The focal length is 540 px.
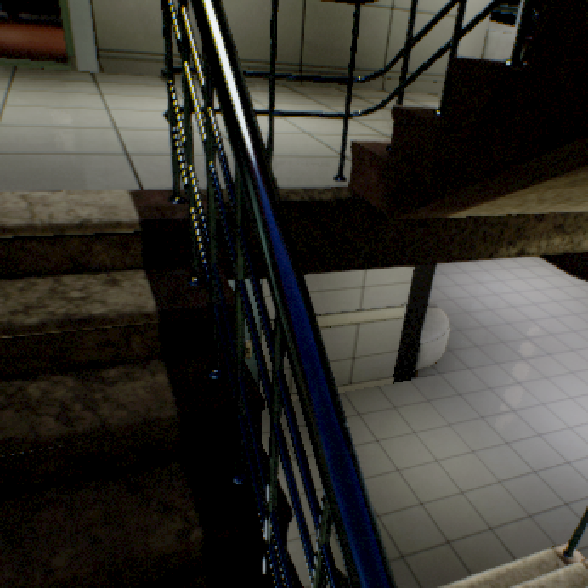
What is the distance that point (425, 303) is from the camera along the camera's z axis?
262 inches

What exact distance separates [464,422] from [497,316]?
3180mm

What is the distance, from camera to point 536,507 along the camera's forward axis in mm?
5199

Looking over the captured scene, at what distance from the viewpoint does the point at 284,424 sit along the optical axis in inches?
245

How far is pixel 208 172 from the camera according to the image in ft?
4.54

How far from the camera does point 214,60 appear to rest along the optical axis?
113 centimetres

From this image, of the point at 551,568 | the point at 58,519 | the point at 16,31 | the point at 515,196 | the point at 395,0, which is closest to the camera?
the point at 58,519

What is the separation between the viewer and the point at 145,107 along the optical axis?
11.3 feet

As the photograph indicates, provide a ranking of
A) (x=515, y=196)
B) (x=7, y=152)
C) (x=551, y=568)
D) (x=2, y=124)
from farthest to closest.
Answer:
(x=551, y=568) > (x=2, y=124) > (x=7, y=152) > (x=515, y=196)

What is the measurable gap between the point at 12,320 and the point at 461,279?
9.70 meters

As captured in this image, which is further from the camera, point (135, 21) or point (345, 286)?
point (345, 286)

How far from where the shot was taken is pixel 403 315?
21.6 ft

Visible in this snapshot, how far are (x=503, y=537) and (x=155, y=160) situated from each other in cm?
458

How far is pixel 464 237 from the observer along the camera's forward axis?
241 centimetres

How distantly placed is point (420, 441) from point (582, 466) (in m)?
1.88

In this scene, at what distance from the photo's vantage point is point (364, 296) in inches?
249

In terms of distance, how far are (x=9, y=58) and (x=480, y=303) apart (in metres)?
7.53

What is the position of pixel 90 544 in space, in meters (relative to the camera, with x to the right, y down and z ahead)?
(-0.48, 0.61, 1.28)

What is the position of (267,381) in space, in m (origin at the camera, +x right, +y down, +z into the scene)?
(-0.05, 0.19, 1.11)

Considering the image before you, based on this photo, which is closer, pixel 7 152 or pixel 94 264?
pixel 94 264

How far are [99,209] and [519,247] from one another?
1.83 metres

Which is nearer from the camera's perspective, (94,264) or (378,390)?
(94,264)

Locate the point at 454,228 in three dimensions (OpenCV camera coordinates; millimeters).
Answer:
(708, -268, 2368)
